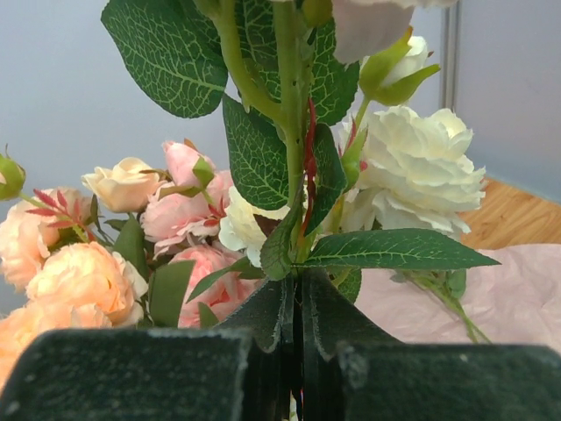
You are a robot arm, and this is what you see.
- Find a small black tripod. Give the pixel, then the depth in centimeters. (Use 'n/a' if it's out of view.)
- n/a
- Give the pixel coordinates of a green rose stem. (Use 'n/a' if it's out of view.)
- (290, 114)
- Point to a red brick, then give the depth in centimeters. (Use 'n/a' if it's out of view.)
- n/a
